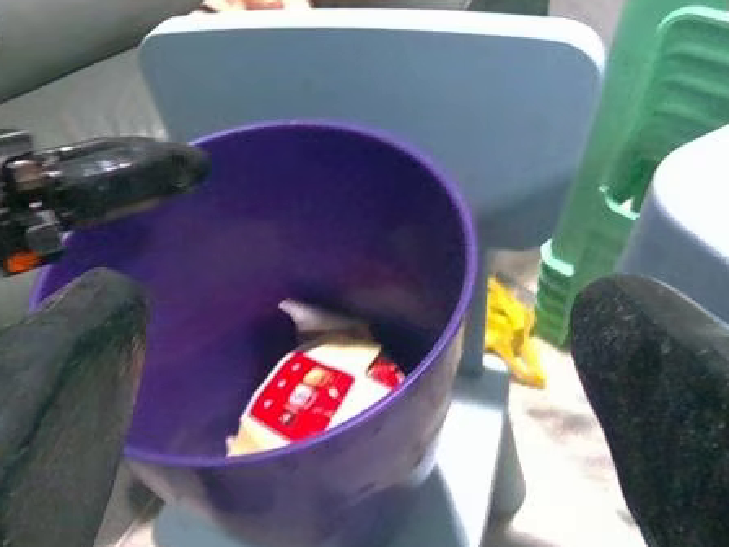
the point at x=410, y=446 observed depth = 0.39 m.
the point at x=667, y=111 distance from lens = 0.70 m.
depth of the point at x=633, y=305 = 0.09 m.
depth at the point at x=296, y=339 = 0.64 m.
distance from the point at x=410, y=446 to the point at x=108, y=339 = 0.33 m.
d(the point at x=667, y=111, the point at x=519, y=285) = 0.43 m.
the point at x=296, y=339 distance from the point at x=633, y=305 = 0.57 m.
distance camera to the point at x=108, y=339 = 0.08 m.
